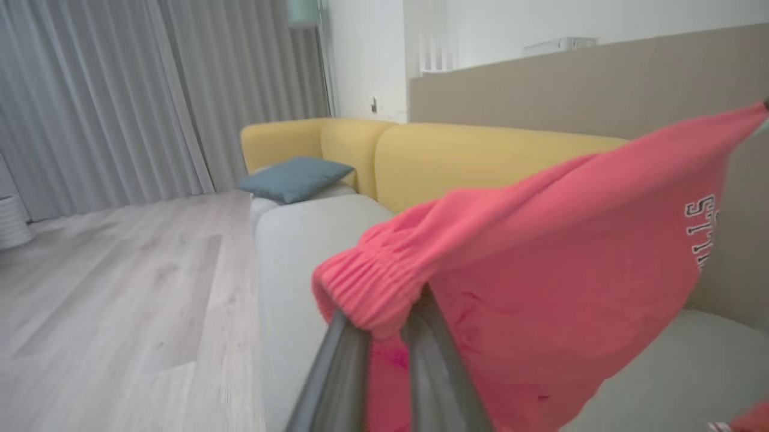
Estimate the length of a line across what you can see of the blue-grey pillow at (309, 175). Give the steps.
Physical size ≈ 50.8 cm
Edge pixels: (254, 195), (343, 164)
Apparent size = √((343 - 254)² + (195 - 164)²) = 94 px
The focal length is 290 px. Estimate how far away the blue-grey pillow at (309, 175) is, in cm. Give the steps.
Distance from the camera = focal length × physical size / apparent size = 290 × 50.8 / 94 = 156.7 cm
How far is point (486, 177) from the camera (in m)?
0.78
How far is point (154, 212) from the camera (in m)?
2.66
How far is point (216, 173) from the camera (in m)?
3.20
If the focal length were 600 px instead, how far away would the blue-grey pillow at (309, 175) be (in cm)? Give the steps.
Distance from the camera = focal length × physical size / apparent size = 600 × 50.8 / 94 = 324.3 cm
